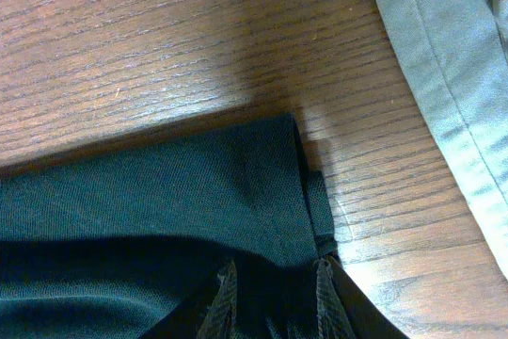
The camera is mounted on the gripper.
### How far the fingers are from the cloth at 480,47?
From the end effector fingertips to the cloth at 480,47 it is 108 mm.

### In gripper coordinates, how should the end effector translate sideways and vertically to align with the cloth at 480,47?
Aligning the claw with the cloth at 480,47 in the gripper frame takes 73 mm to the right and 65 mm up.

